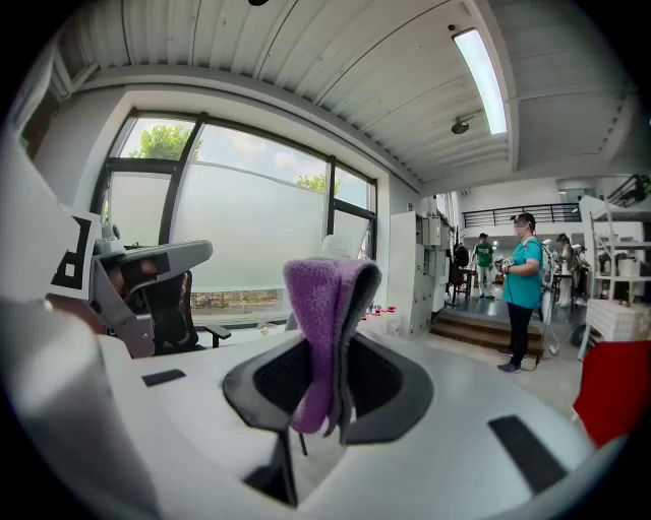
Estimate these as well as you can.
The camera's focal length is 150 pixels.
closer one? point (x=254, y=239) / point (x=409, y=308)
Point (x=254, y=239)
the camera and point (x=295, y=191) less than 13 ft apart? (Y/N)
Y
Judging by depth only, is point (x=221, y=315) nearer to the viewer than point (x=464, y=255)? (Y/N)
Y
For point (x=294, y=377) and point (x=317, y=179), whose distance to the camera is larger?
Point (x=317, y=179)
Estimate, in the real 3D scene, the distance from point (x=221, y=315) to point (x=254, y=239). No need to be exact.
Approximately 3 ft
